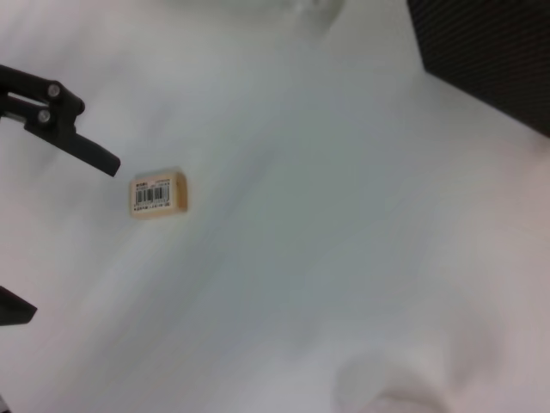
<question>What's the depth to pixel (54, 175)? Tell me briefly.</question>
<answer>Pixel (54, 175) appears at a camera distance of 34.7 cm.</answer>
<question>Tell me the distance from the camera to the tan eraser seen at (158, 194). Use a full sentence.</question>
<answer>The camera is separated from the tan eraser seen at (158, 194) by 31.0 cm.</answer>
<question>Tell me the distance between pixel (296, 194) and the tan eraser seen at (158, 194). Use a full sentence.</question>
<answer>The vector from pixel (296, 194) to the tan eraser seen at (158, 194) has a length of 8.6 cm.</answer>
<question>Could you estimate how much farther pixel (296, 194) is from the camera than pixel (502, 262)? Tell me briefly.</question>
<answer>Depth-wise, pixel (296, 194) exceeds pixel (502, 262) by 4.3 cm.</answer>
